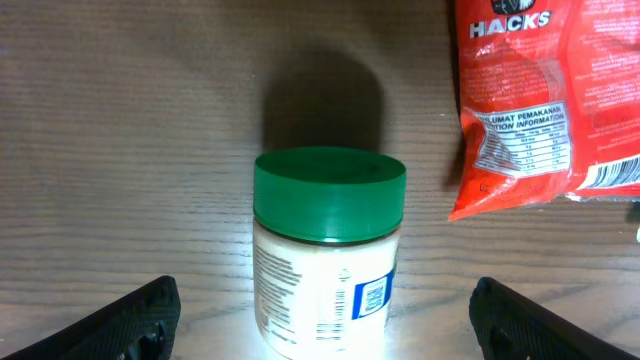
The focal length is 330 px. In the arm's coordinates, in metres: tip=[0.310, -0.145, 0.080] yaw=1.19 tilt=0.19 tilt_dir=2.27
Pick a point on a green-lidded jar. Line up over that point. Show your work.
Green-lidded jar: at (325, 249)
Going straight down, the gripper lands at: (313, 254)
Error right in the image: about 0.004 m
Error up in the image: about 0.003 m
Image right, in the arm's axes = (cos(yaw), sin(yaw)) = (cos(1.19), sin(1.19)) = (0.372, 0.928)
Image up, in the arm's axes = (-sin(yaw), cos(yaw)) = (-0.928, 0.372)
Move = error right * image right + error up * image up = 0.004 * (0.372, 0.928) + 0.003 * (-0.928, 0.372) = (-0.001, 0.005) m
Goal = tip + move = (0.310, -0.145) + (-0.001, 0.005) = (0.309, -0.140) m
Length of the move = sqrt((-0.001)^2 + 0.005^2) = 0.005 m
Lined up before the move (within 0.02 m)? 0.005 < 0.02, so yes
